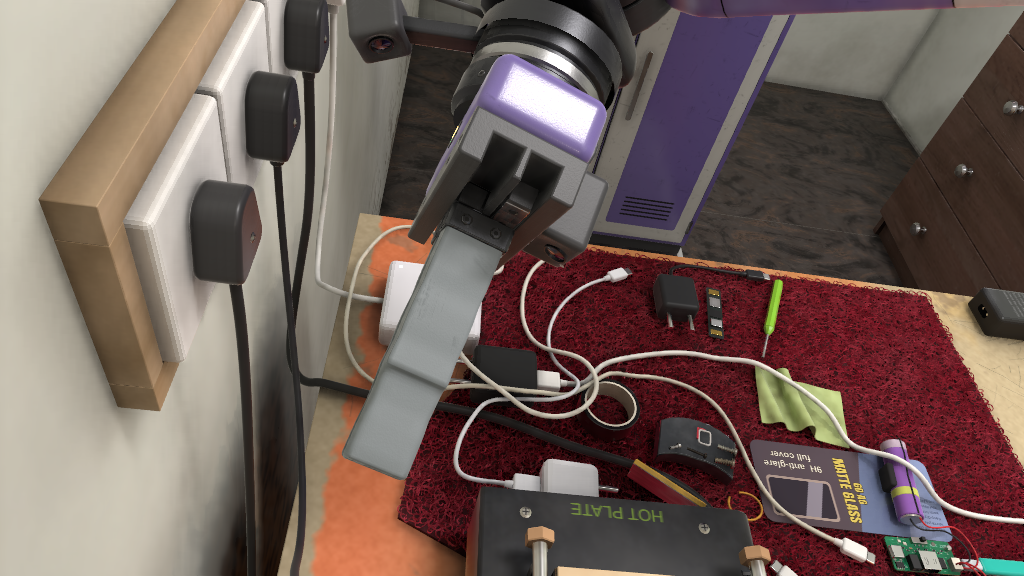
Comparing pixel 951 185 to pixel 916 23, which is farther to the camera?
pixel 916 23

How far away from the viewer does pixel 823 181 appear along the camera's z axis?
225.8 cm

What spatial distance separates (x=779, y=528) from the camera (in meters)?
0.539

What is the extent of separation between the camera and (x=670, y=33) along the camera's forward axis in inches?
48.16

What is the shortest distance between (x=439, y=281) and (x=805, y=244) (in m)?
1.938

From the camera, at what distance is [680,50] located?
1.244 m

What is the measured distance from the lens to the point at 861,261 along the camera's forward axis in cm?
202.0

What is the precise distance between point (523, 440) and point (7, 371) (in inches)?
14.66

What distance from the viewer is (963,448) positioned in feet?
2.042

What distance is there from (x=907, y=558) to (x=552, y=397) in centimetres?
28.1

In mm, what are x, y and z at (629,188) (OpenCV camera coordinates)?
(235, -199, 1464)

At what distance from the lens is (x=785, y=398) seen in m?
0.614

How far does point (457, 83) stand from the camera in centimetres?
226.6

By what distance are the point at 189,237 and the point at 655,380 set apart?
41.3 centimetres

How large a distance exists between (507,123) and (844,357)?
1.703 ft

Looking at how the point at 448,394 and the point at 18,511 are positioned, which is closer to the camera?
the point at 18,511

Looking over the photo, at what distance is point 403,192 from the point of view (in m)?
1.877

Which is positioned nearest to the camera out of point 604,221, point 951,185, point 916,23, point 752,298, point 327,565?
point 327,565

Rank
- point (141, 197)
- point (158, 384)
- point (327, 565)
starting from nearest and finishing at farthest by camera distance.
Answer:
point (141, 197) → point (158, 384) → point (327, 565)

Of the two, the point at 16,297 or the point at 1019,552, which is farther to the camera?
the point at 1019,552

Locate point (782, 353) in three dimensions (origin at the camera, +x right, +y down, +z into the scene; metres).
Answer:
(0.243, 0.059, 0.656)

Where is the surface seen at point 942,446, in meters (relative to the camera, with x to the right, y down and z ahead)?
(0.362, 0.133, 0.615)

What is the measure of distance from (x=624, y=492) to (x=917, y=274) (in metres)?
1.667
